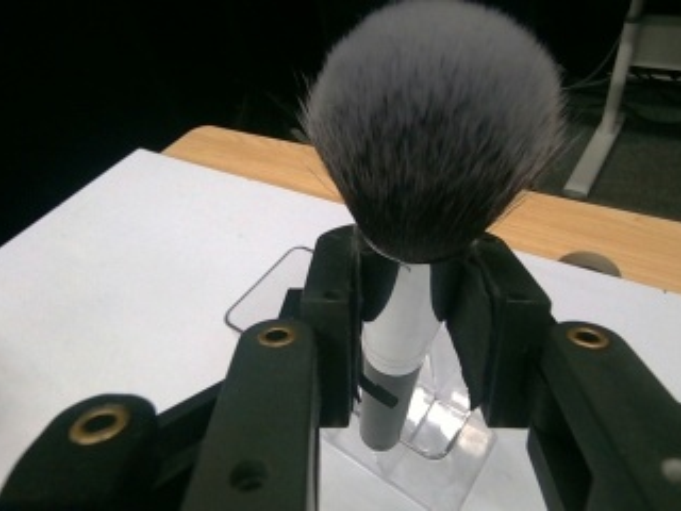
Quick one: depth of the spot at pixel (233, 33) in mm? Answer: 1386 mm.
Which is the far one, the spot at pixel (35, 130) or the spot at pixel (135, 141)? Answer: The spot at pixel (135, 141).
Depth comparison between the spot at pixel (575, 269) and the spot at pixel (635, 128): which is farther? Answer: The spot at pixel (635, 128).
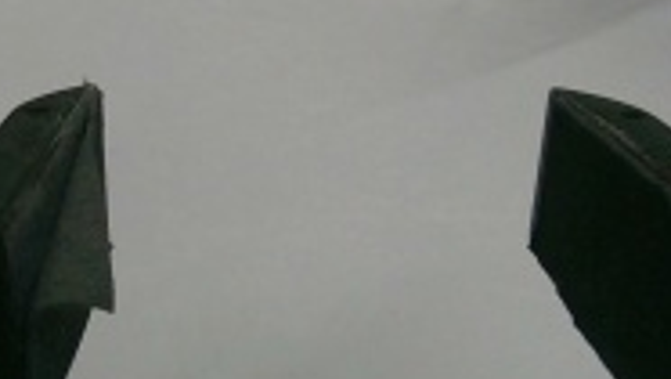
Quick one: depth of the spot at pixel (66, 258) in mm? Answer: 87 mm.
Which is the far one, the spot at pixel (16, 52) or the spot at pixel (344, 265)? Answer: The spot at pixel (16, 52).
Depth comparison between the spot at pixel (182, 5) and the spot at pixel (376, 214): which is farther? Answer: The spot at pixel (182, 5).
